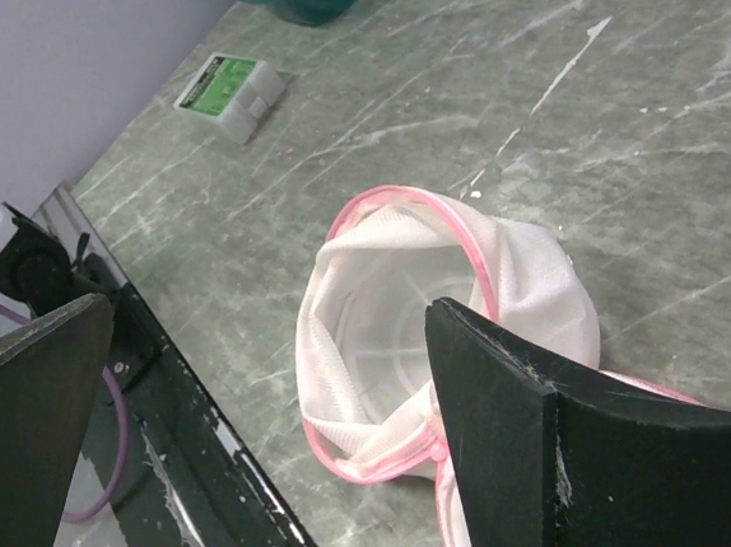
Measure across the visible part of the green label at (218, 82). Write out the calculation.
Real size ≈ 7.3 cm
Opposite edges: (199, 111), (235, 59)
Size in pixels = √((235 - 199)² + (111 - 59)²) = 63 px
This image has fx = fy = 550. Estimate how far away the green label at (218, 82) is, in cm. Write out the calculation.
Distance from the camera = focal length · real size / size in pixels = 550 · 7.3 / 63 = 63.7 cm
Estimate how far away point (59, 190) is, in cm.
77.6
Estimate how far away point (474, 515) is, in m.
0.112
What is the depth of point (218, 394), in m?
0.452
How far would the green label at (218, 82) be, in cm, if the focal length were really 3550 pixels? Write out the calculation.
Distance from the camera = focal length · real size / size in pixels = 3550 · 7.3 / 63 = 411.3 cm
